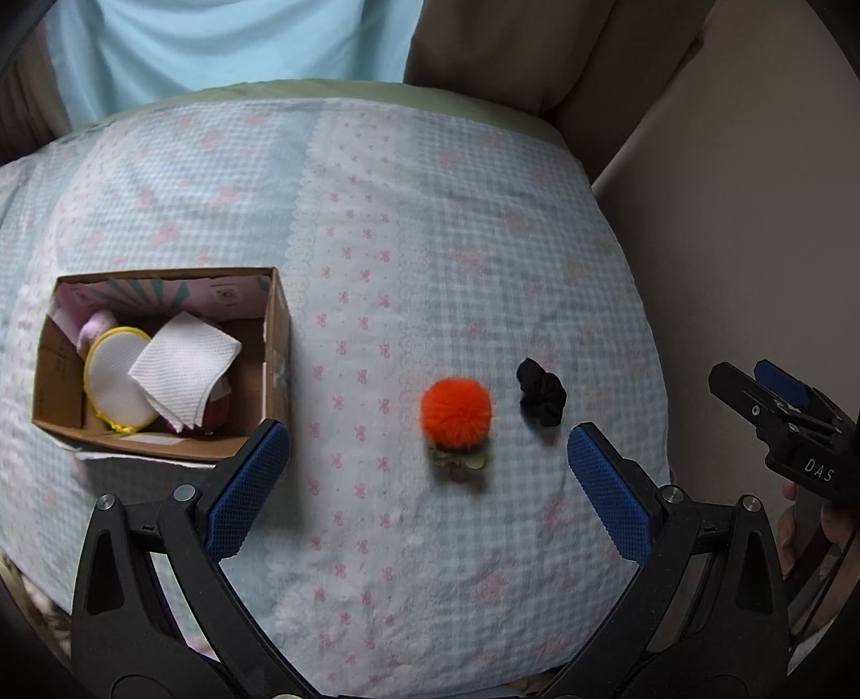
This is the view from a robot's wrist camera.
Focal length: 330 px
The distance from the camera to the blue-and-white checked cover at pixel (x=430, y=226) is 17 inches.
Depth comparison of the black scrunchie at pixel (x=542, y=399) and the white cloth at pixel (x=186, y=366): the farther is the black scrunchie.
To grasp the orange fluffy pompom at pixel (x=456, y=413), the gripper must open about 3 inches.
